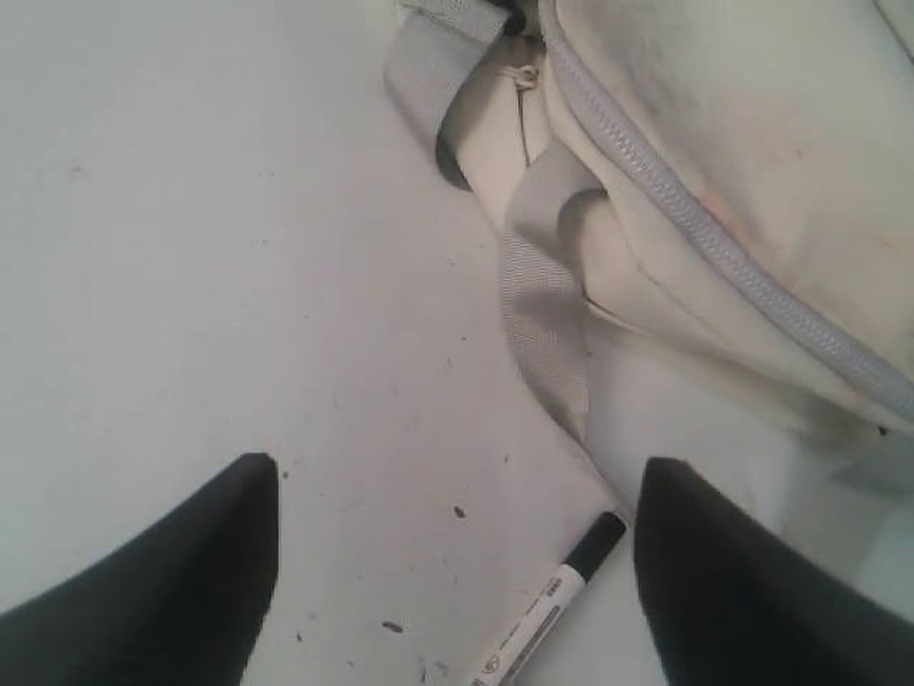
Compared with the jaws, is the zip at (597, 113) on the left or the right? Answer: right
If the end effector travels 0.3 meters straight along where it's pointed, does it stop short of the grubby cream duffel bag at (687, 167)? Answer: No
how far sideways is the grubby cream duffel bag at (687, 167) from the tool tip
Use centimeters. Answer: 10.3 to the right
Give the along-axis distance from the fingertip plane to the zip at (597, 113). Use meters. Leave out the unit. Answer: 0.217
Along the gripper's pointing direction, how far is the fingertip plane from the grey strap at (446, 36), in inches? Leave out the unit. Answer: 10.6
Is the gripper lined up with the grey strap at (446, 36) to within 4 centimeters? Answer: No
